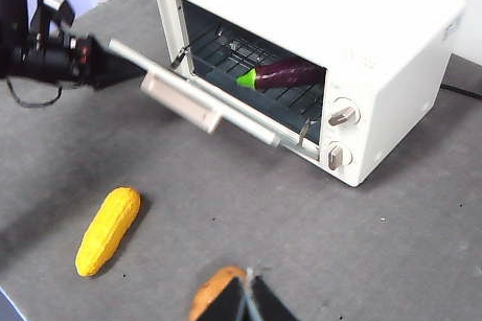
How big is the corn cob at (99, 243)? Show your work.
Real size ≈ 13.1 cm
Edges: (79, 275), (133, 189)
Size in the image = √((133 - 79)² + (275 - 189)²) = 102 px
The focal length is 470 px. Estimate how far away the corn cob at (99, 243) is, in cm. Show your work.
Distance from the camera = focal length × real size / size in the image = 470 × 13.1 / 102 = 60.4 cm
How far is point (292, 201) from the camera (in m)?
0.663
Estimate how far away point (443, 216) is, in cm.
63.7
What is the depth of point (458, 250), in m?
0.607
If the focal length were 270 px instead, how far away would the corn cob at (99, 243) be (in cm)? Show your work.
Distance from the camera = focal length × real size / size in the image = 270 × 13.1 / 102 = 34.7 cm
